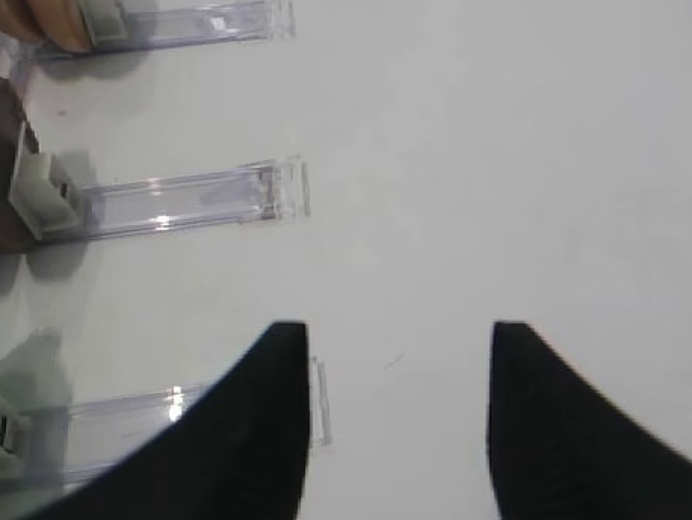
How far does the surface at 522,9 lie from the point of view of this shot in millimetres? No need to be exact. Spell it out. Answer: Four hundred seventy-eight millimetres.
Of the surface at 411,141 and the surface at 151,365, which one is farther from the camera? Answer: The surface at 411,141.
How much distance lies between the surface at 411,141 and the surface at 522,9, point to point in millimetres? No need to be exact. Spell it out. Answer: One hundred thirty-seven millimetres.
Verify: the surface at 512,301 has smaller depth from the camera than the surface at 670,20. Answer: Yep.
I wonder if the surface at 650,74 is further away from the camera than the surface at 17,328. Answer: Yep.
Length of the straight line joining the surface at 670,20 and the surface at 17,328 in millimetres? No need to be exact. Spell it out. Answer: Four hundred twenty-four millimetres.
